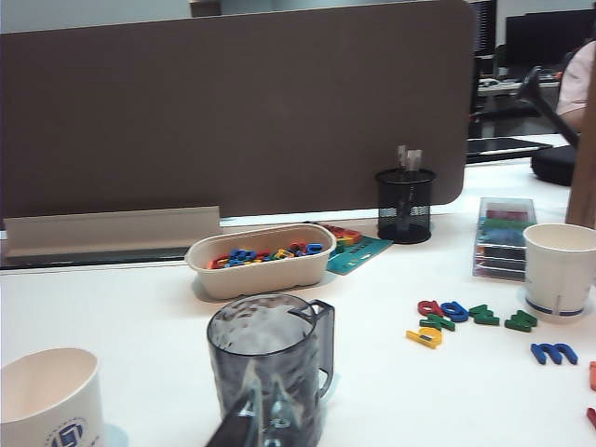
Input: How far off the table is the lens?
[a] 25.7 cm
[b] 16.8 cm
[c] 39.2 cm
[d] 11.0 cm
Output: a
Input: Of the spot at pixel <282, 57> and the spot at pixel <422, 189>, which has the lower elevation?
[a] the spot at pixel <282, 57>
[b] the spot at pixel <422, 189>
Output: b
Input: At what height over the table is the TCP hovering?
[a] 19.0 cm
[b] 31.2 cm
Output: a
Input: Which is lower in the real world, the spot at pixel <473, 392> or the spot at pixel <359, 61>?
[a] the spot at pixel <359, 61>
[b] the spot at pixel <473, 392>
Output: b
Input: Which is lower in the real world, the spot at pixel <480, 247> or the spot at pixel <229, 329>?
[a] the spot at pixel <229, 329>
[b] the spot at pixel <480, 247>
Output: b
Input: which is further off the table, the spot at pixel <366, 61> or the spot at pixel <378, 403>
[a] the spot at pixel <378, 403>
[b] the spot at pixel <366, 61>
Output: b
